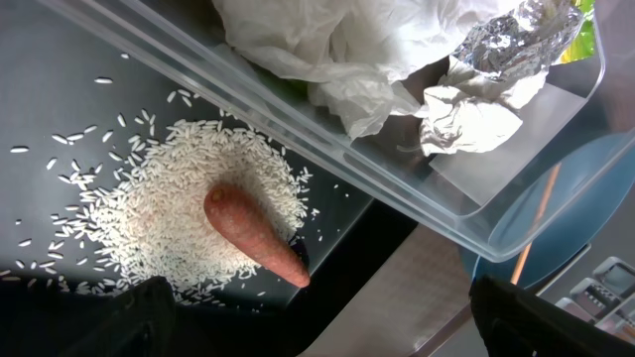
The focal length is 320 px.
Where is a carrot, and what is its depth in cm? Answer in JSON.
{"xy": [236, 218], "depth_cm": 18.1}
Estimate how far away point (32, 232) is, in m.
0.173
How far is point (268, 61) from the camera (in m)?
0.149
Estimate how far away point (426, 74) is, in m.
0.201
